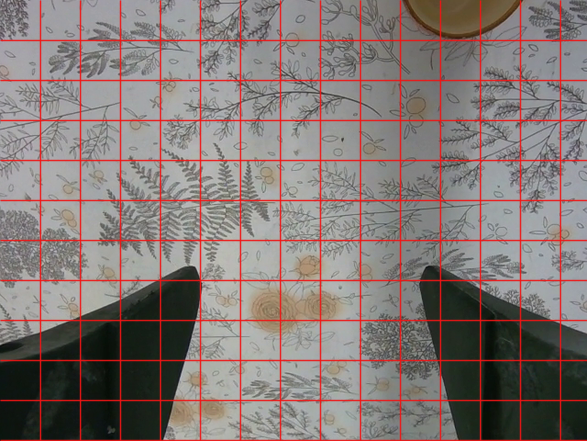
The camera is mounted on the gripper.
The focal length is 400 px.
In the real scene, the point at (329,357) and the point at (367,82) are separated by 235 mm, point to point.
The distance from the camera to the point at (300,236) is 317 mm.
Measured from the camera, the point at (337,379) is 362 mm away.
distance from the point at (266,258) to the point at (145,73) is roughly 165 mm
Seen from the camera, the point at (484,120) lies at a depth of 262 mm.
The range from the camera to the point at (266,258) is 329 mm.
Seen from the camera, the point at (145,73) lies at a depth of 291 mm.
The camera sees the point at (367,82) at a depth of 267 mm.
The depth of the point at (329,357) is 355 mm.
